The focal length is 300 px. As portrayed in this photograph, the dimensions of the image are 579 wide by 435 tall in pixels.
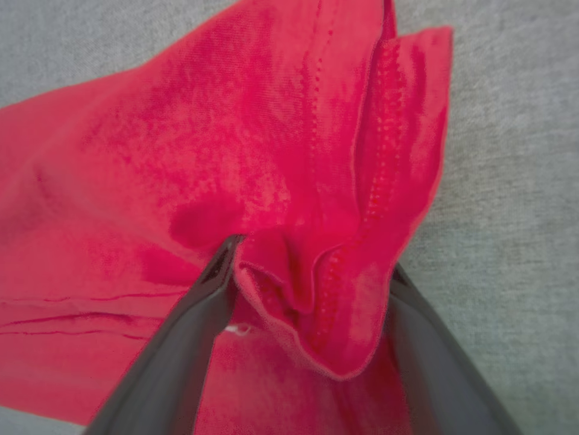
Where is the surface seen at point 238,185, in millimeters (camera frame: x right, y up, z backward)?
(-18, 11, -105)

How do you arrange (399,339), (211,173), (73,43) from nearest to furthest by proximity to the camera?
(399,339) < (211,173) < (73,43)

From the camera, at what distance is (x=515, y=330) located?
8.4 centimetres

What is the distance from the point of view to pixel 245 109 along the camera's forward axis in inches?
3.89

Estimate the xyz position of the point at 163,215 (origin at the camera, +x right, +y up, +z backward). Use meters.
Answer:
(-0.047, 0.000, -0.110)

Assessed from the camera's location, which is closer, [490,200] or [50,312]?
[490,200]

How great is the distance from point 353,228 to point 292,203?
2.2cm

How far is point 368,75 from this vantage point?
0.084 meters

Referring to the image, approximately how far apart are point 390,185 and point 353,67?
0.115 ft

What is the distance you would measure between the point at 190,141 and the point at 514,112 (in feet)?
0.332

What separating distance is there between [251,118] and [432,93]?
0.181 ft

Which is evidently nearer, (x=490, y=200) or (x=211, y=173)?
(x=490, y=200)

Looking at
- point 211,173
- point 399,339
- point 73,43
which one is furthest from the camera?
point 73,43

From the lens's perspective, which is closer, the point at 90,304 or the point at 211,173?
the point at 211,173

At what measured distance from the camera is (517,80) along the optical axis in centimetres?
7.8

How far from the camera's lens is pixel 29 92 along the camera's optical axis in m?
0.147

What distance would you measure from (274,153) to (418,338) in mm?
68

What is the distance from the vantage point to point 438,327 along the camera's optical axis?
0.226 feet

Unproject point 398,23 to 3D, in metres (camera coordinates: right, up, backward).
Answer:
(0.033, 0.058, -0.087)

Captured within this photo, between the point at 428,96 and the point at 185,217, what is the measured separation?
0.089 metres

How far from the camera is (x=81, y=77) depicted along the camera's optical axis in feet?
0.433

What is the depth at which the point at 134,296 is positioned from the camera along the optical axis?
0.125 metres

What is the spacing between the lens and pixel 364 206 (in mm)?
90
